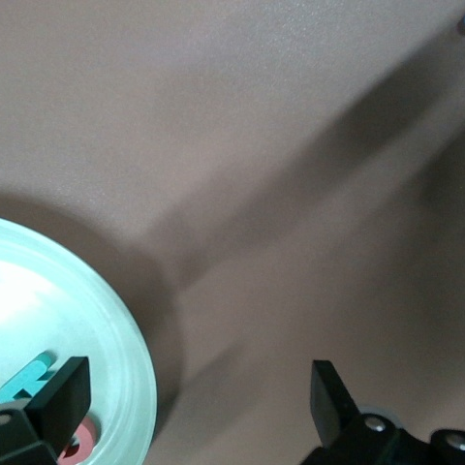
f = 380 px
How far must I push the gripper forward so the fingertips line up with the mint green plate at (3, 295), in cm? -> 3.9 cm
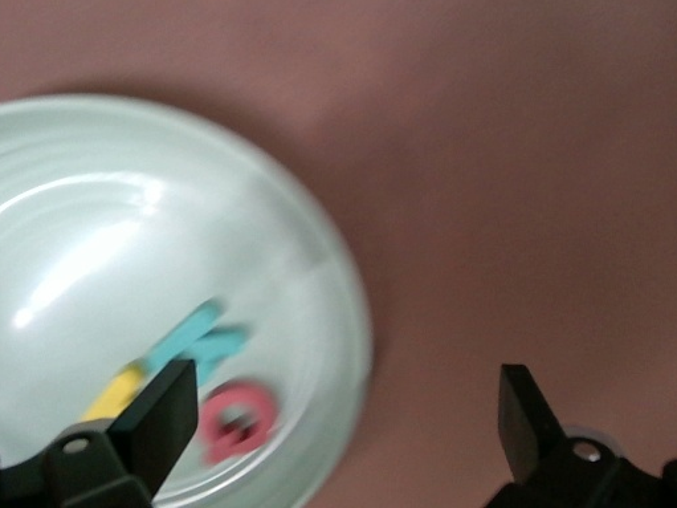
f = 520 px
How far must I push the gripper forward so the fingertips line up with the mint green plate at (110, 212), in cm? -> 4.1 cm
